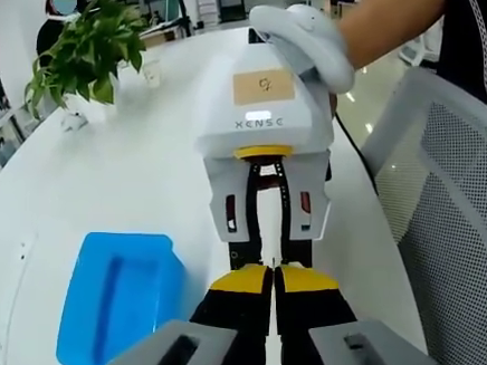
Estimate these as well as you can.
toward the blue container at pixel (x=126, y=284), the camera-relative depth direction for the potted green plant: closer
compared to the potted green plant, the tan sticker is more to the right in this shot.
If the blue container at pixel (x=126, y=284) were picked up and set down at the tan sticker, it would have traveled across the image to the right.
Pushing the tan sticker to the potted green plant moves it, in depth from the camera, farther
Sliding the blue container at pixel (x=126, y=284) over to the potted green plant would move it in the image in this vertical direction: up.
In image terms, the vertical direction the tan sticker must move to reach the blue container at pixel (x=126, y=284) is down.
